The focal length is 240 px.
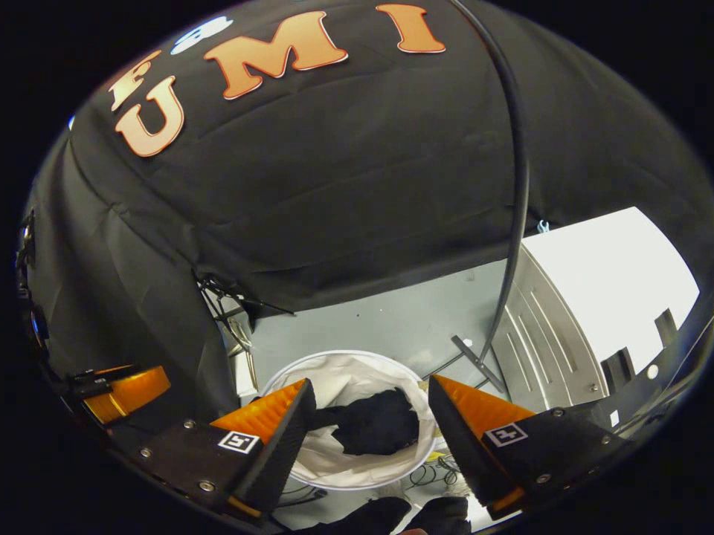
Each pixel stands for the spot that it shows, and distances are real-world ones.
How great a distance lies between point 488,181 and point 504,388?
94.4 cm

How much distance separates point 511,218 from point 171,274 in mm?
1539

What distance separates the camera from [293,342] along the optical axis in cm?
130.7

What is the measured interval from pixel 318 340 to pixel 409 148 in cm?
115.3

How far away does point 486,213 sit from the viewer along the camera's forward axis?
2.961ft

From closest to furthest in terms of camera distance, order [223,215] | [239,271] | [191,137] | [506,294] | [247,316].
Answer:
[506,294] < [191,137] < [223,215] < [239,271] < [247,316]

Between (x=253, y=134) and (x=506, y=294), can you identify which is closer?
(x=506, y=294)

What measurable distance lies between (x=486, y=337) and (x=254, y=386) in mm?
1333

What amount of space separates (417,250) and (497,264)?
1.763 ft

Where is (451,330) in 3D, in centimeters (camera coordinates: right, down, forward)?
(45.6, 34.3, 104.0)

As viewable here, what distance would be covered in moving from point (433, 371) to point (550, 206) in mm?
1096

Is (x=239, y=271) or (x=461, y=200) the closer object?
(x=461, y=200)

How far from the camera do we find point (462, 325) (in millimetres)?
1036

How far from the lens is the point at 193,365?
2.465 ft

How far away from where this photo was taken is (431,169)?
2.422 feet

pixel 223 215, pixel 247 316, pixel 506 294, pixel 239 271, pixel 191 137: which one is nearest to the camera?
pixel 506 294

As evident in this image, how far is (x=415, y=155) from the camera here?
2.278 ft

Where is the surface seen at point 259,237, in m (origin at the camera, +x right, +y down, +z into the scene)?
(-0.400, -0.141, 0.905)

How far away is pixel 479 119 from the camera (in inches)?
22.81

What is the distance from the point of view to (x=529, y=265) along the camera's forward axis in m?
0.418

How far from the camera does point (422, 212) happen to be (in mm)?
882

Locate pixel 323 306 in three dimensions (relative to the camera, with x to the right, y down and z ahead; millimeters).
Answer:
(-200, 265, 1395)

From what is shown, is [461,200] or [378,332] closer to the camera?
[461,200]
